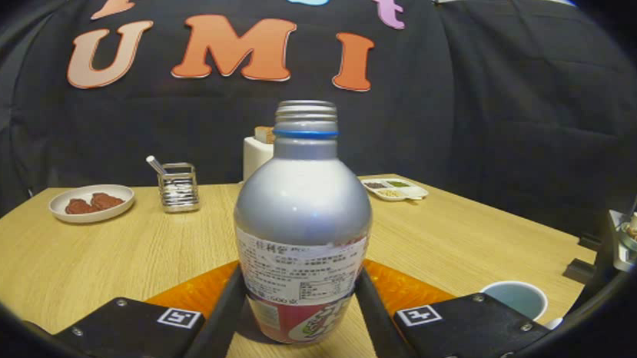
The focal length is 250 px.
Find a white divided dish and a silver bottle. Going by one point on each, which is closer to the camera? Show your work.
White divided dish: pixel (117, 190), depth ~ 45.9 cm
Silver bottle: pixel (304, 206), depth ~ 9.4 cm
Depths: 9.4 < 45.9
Closer: silver bottle
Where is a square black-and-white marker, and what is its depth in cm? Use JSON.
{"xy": [178, 317], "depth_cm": 6.9}
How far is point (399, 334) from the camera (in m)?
0.062
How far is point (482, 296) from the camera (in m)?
0.065
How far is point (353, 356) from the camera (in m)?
0.137
